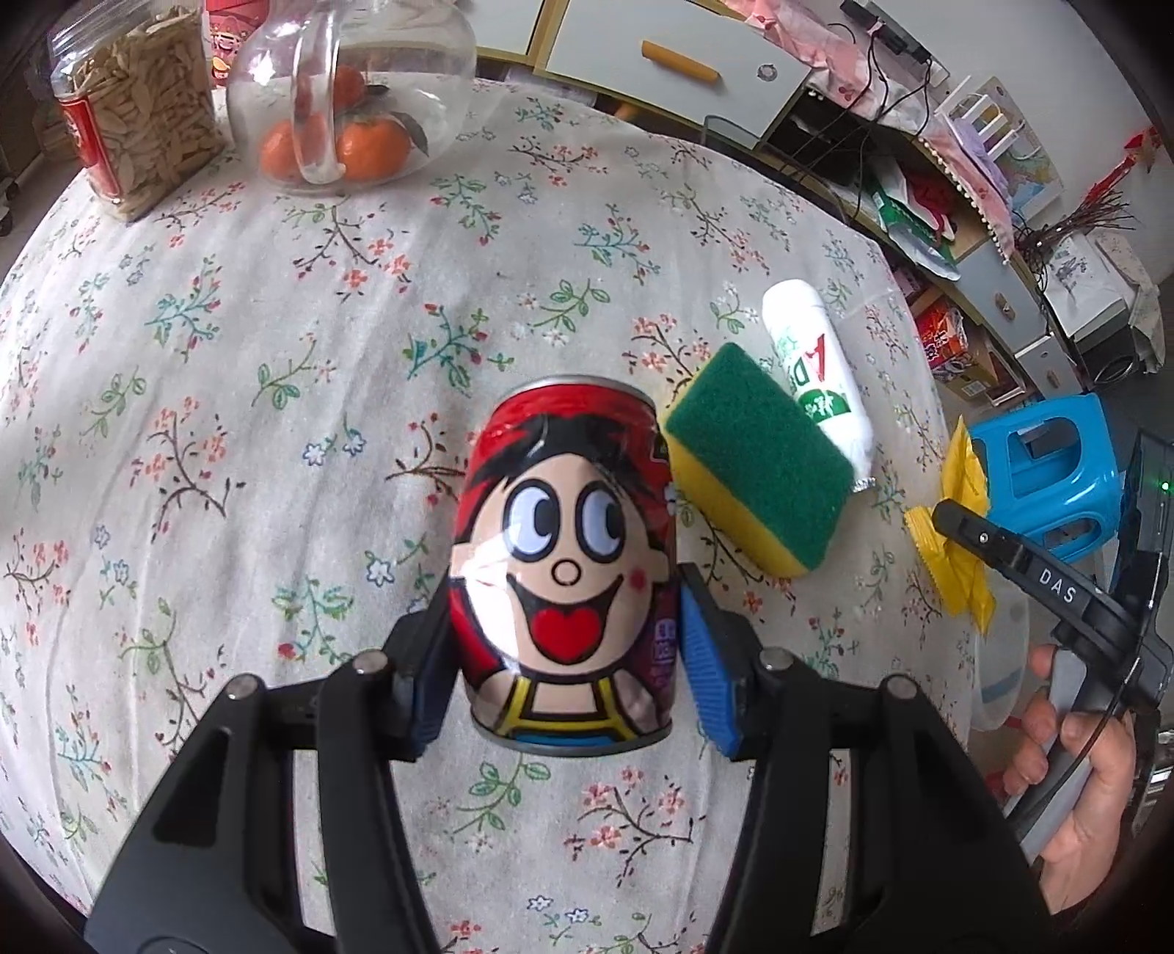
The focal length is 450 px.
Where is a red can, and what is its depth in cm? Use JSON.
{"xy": [564, 551], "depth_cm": 9.0}
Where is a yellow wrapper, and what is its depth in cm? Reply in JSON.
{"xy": [947, 555], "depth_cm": 19.1}
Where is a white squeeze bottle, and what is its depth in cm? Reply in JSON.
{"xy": [817, 376], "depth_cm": 19.4}
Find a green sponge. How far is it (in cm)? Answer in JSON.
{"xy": [760, 468], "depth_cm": 16.1}
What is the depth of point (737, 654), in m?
0.08
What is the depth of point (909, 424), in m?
0.26
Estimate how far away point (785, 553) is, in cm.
15.9
